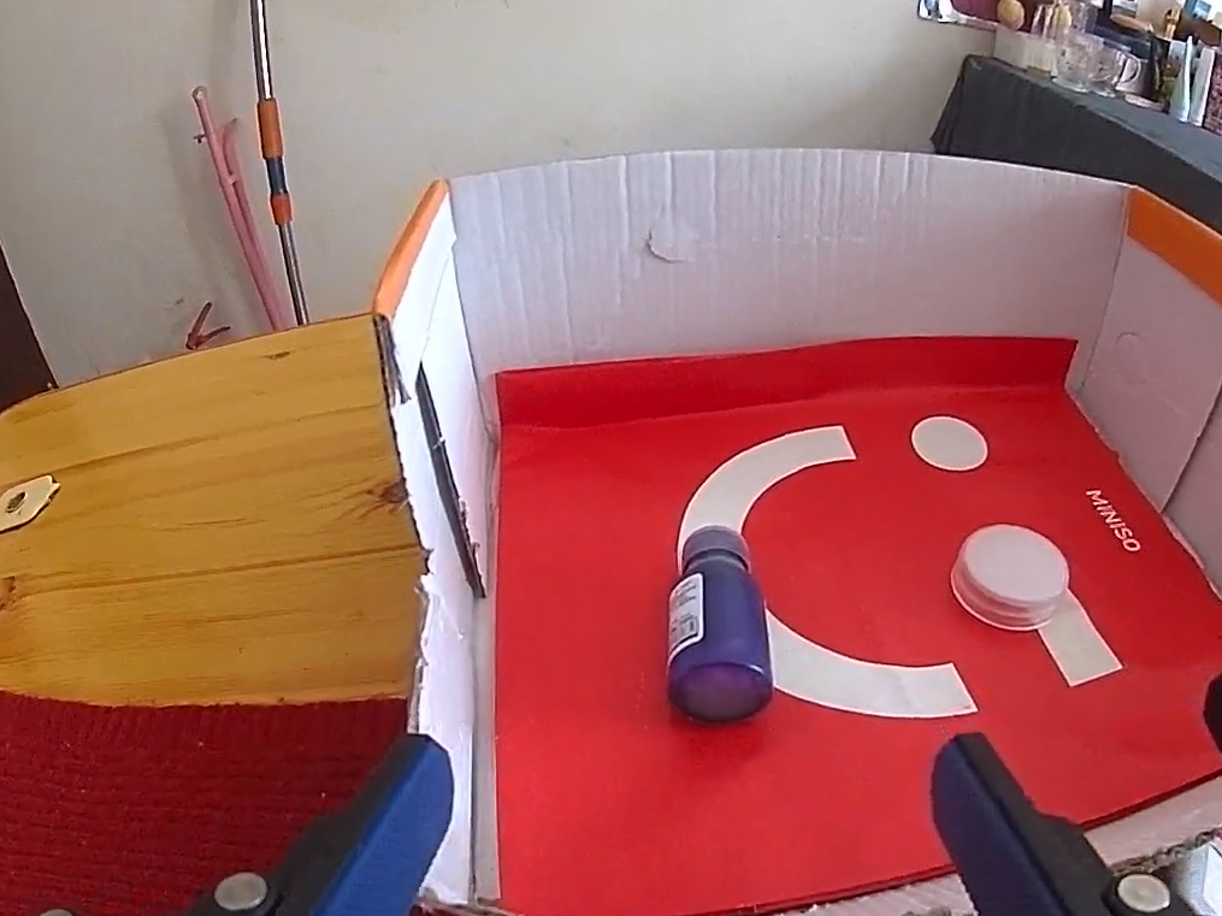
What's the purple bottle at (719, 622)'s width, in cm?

Approx. 2.6 cm.

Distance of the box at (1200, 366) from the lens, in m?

Approx. 0.228 m.

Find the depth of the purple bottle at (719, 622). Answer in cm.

Approx. 19.0 cm.

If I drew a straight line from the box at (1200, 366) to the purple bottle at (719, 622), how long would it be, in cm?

Approx. 21.2 cm.

